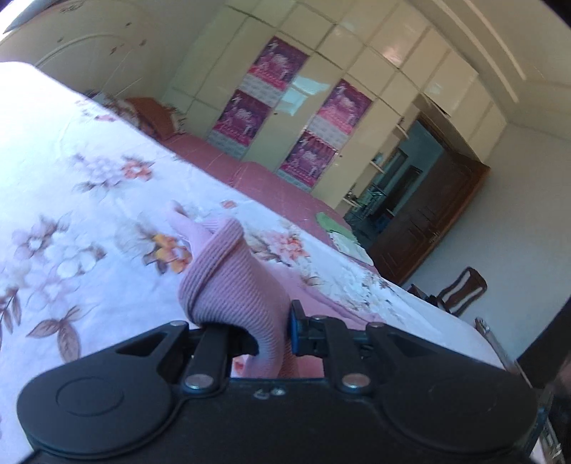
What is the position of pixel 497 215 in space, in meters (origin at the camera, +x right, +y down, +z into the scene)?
(2.327, -0.284, 2.109)

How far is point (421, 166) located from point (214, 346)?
5979 mm

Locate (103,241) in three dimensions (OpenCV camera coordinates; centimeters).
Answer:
(-17.6, 0.0, 22.4)

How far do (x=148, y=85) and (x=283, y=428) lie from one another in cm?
222.8

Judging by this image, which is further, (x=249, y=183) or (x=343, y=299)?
(x=249, y=183)

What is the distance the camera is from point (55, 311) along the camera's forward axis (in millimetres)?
141

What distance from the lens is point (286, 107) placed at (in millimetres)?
2236

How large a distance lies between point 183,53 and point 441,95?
102.74 inches

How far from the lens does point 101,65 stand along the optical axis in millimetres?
907

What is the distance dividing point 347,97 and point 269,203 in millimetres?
1584

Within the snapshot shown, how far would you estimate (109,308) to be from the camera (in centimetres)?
17.7

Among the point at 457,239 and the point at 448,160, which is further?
the point at 448,160

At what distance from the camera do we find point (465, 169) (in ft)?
8.551

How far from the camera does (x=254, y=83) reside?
2106 mm

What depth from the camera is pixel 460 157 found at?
108.82 inches

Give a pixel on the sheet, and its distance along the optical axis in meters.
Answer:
(71,199), 0.229 meters

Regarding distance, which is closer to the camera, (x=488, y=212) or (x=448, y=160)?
(x=488, y=212)

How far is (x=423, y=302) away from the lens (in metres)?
0.655
